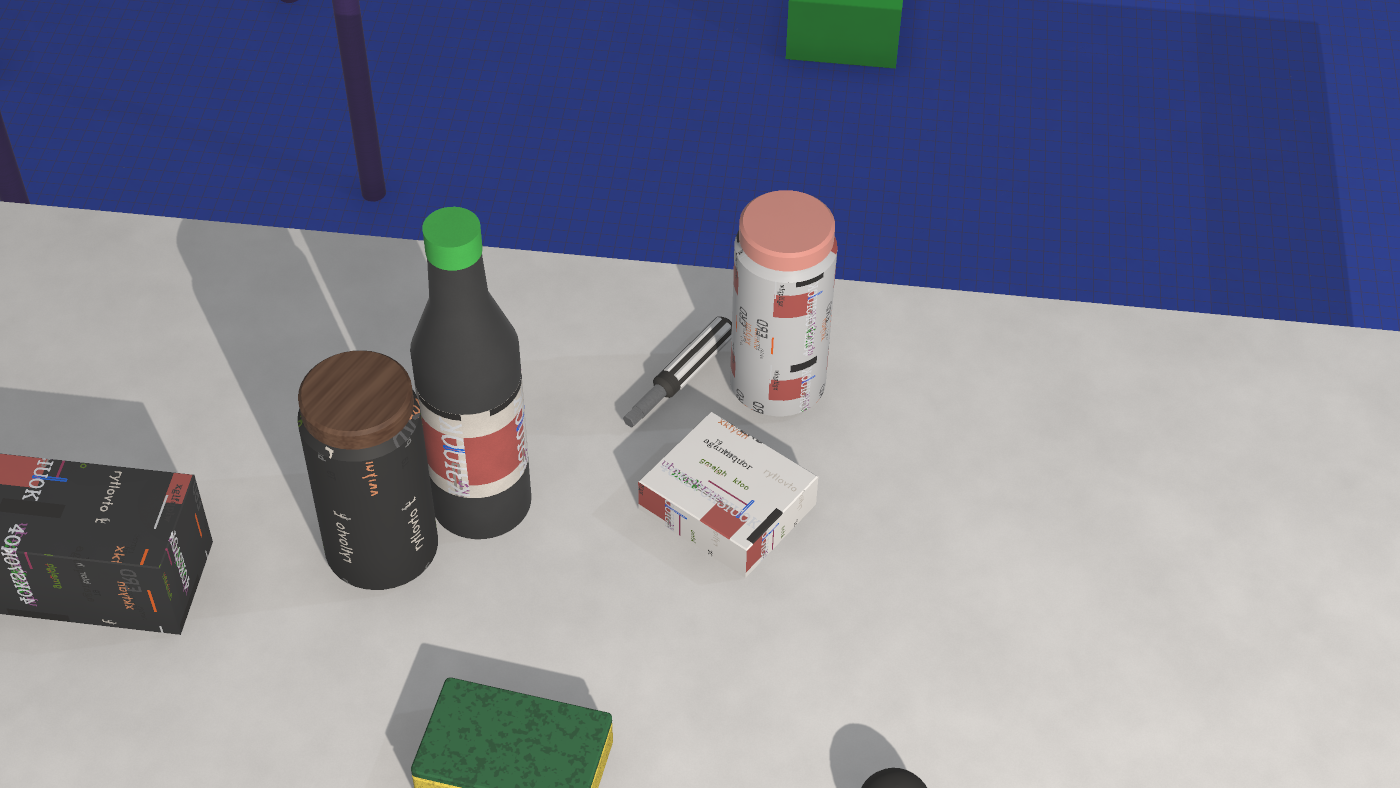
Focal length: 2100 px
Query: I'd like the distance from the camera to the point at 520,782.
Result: about 1.11 m
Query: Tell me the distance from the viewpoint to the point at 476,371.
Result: about 1.14 m
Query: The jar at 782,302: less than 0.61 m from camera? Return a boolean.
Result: false
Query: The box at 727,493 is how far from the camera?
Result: about 1.24 m
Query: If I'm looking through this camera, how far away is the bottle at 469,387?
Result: about 1.14 m
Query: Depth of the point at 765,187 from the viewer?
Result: about 2.43 m
